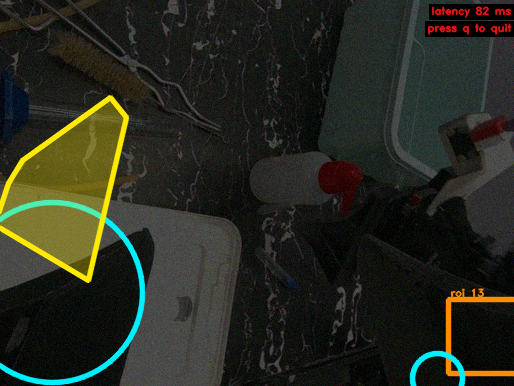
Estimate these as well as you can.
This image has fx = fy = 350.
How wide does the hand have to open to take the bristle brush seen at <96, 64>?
Somewhere near 28 mm.
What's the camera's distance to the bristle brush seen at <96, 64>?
Roughly 323 mm from the viewpoint.
